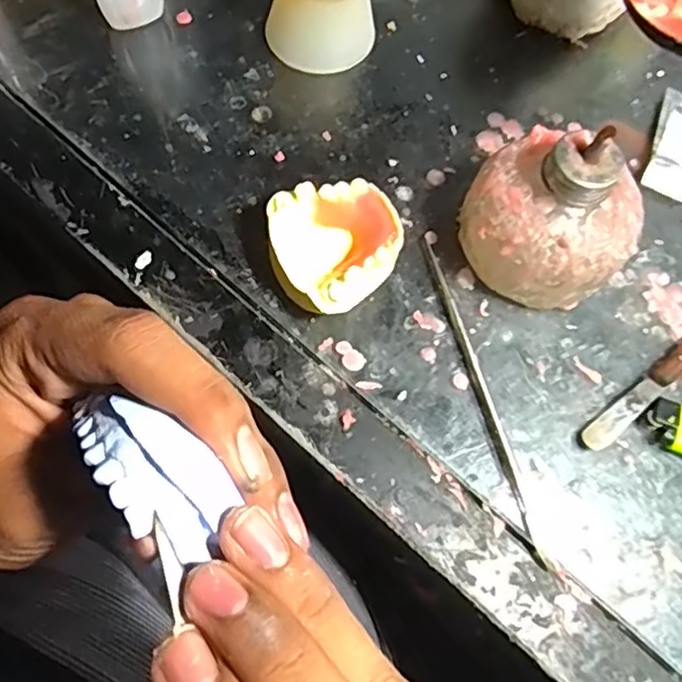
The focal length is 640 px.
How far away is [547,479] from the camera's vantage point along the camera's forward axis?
0.948 ft

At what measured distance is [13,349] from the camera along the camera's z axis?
0.176 metres

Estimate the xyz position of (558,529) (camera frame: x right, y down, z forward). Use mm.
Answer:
(92, 79, 282)

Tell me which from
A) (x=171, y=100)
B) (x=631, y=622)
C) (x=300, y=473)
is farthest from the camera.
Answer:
(x=300, y=473)

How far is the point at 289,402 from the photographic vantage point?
11.48 inches

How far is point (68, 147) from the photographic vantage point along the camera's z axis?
32.6 cm

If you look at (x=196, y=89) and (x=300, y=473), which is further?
(x=300, y=473)

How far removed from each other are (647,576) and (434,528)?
0.090 m

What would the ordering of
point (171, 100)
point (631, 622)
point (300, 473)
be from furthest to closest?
point (300, 473), point (171, 100), point (631, 622)

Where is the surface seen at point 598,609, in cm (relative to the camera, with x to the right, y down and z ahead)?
(10.6, 11.0, 27.6)

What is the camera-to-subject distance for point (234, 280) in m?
0.310

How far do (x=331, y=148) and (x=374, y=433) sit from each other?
0.501 feet

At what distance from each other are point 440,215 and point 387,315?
0.203 ft

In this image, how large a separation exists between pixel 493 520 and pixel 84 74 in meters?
0.307

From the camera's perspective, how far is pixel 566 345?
31.2cm

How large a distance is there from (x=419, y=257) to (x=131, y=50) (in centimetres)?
20.2

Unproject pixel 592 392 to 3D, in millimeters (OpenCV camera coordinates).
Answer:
(115, 23, 304)

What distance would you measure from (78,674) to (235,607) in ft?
0.473

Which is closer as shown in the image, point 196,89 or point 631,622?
point 631,622

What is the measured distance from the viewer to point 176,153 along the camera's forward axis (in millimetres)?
327

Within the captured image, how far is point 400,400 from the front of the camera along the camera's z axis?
296 millimetres

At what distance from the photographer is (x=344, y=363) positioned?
299 millimetres

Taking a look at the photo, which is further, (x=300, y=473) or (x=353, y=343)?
(x=300, y=473)
